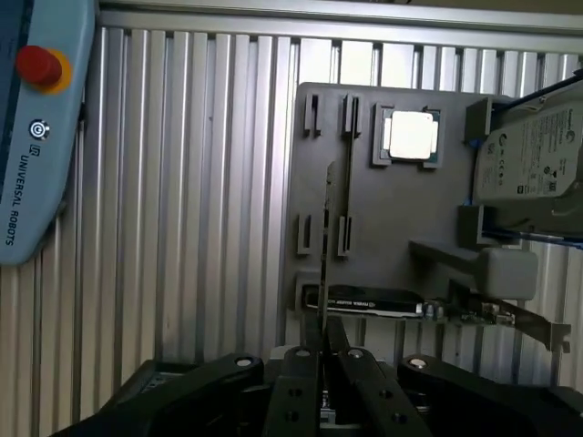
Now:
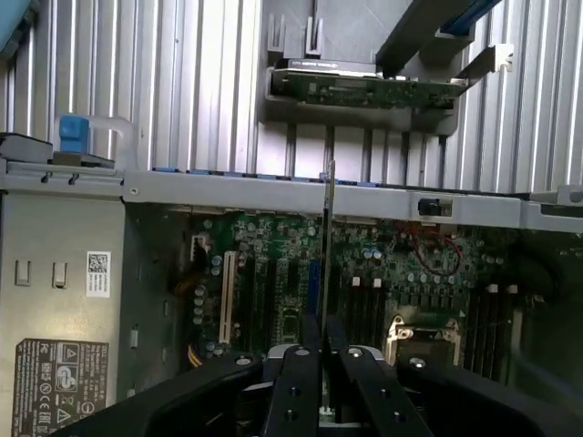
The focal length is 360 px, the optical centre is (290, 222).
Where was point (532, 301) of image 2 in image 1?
out of view
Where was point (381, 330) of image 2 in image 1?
out of view
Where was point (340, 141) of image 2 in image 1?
[371, 328]
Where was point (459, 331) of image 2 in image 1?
out of view
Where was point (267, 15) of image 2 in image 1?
[296, 200]
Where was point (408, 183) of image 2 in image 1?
hidden
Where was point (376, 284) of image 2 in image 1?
out of view
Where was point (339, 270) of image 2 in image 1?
out of view
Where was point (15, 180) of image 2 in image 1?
out of view
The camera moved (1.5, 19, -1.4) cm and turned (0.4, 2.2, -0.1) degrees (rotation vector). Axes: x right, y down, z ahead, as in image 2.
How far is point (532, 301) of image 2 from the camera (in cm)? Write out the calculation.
In image 1: out of view, so can't triangulate
Estimated depth: about 34.4 cm
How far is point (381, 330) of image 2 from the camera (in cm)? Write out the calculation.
In image 1: out of view, so can't triangulate
Estimated depth: about 35.5 cm
